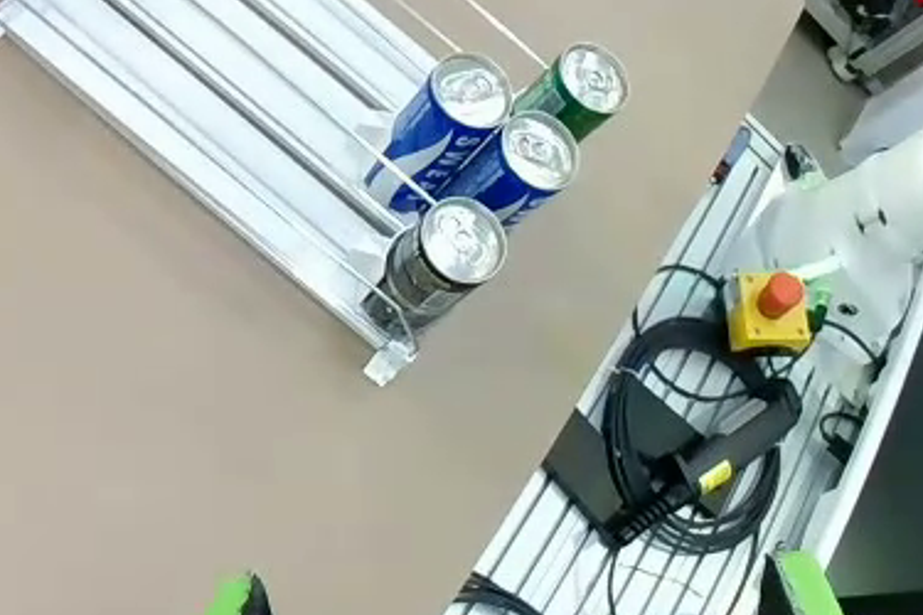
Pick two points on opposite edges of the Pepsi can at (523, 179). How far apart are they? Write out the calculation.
True size ≈ 4.6 cm
Opposite edges: (488, 145), (545, 200)
Size in pixels = √((545 − 488)² + (200 − 145)²) = 79 px
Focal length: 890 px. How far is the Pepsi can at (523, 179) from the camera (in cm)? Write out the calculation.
Depth = focal length × true size ÷ size in pixels = 890 × 4.6 ÷ 79 = 51.8 cm
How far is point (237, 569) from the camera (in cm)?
52.6
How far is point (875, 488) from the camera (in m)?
0.866
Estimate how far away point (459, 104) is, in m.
0.502
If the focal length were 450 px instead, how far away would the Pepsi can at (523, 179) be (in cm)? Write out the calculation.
Depth = focal length × true size ÷ size in pixels = 450 × 4.6 ÷ 79 = 26.2 cm
